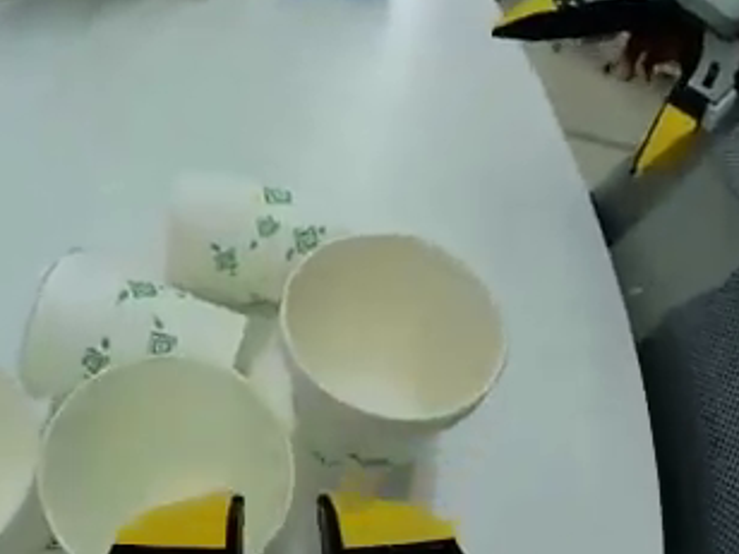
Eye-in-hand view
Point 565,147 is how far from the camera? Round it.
around 44 cm

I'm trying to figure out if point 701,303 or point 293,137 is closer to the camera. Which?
point 701,303

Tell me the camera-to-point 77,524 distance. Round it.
around 11 cm

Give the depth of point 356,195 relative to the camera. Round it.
around 35 cm

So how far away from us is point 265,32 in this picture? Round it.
around 53 cm

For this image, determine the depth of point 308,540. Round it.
around 19 cm

